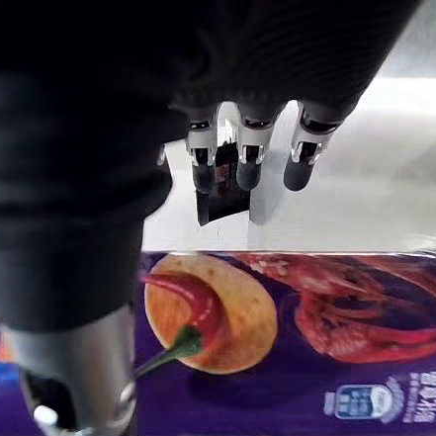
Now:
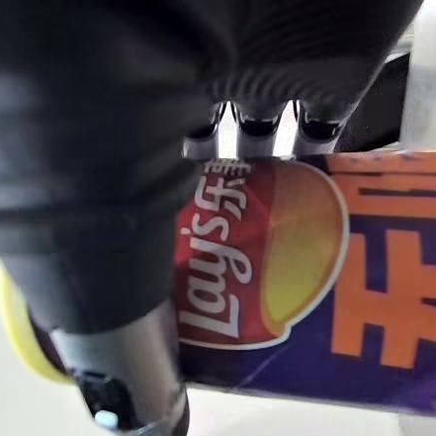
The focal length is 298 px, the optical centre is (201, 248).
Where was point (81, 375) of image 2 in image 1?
on the gripper
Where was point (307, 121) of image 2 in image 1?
on the gripper
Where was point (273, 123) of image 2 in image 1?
on the gripper
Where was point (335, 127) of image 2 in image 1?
on the gripper
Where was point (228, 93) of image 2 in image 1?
on the gripper
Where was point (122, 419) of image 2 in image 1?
on the gripper
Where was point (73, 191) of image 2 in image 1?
on the gripper
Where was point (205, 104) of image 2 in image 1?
on the gripper
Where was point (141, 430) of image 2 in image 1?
on the gripper
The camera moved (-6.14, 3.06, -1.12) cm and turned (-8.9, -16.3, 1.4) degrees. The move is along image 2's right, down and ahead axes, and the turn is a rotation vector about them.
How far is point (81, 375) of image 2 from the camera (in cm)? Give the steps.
In image 1: it moves with the camera, so can't triangulate
Depth by eye ≈ 6.7 cm
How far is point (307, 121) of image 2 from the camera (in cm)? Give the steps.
In image 1: it moves with the camera, so can't triangulate
Depth by eye ≈ 11.3 cm
